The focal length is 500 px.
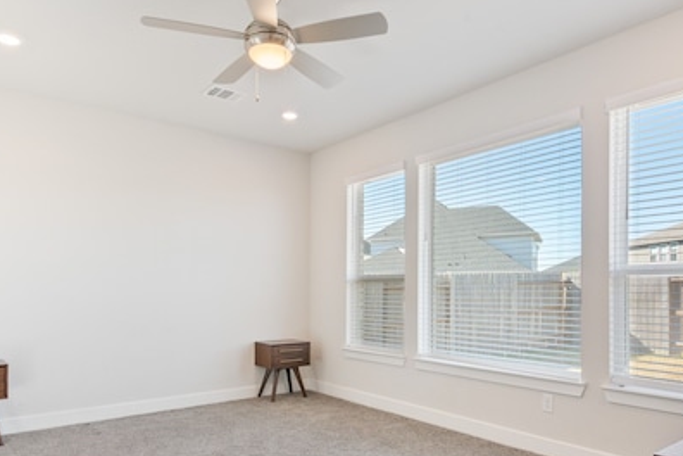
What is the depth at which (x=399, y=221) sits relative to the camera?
16.1ft

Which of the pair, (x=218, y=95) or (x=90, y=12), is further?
(x=218, y=95)

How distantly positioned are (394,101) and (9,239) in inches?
134

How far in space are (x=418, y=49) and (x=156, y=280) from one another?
10.4 ft

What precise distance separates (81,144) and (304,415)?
3141 mm

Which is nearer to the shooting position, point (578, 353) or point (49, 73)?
point (578, 353)

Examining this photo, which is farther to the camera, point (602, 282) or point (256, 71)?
point (256, 71)

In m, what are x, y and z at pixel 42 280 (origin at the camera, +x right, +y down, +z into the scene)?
(-2.53, 0.46, 4.24)

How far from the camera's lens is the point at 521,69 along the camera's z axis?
3.78 m

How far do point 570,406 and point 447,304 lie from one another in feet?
4.49

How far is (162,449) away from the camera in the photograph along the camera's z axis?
11.5 feet

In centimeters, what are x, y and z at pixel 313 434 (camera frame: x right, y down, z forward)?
(-23, 167, 388)

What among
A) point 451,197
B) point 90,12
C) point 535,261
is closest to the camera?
point 90,12

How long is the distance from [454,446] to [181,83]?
3473mm

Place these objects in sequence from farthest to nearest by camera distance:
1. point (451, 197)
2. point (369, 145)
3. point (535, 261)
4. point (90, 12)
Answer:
1. point (369, 145)
2. point (451, 197)
3. point (535, 261)
4. point (90, 12)

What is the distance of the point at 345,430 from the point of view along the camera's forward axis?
398 cm

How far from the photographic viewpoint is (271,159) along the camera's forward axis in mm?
5736

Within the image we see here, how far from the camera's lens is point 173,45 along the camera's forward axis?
3.44m

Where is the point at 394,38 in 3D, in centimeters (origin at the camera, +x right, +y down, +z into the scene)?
(34, -120, 334)

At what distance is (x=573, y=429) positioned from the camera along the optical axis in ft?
10.5

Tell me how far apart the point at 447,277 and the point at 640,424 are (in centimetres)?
188

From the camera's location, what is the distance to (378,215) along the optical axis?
203 inches

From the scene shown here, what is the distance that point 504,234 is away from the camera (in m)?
3.92
